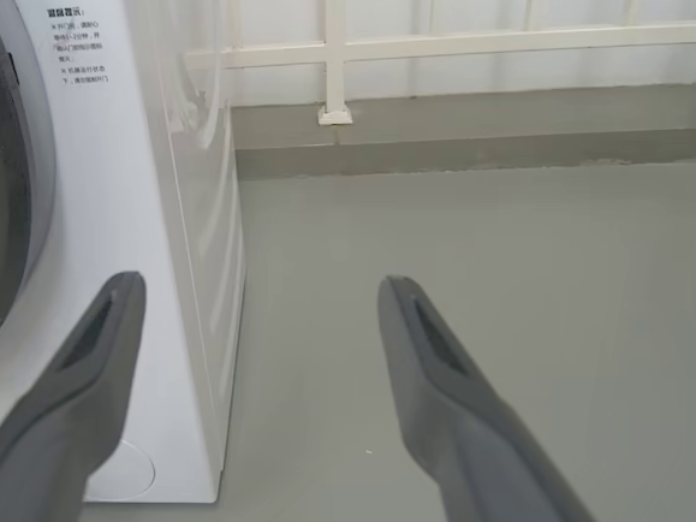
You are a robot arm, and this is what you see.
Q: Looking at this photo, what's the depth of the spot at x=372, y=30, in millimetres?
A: about 1185 mm
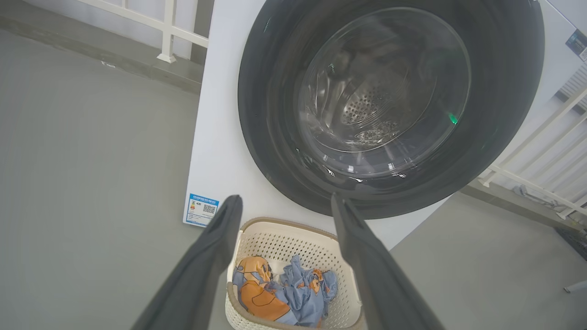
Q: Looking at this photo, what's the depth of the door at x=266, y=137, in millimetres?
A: about 387 mm
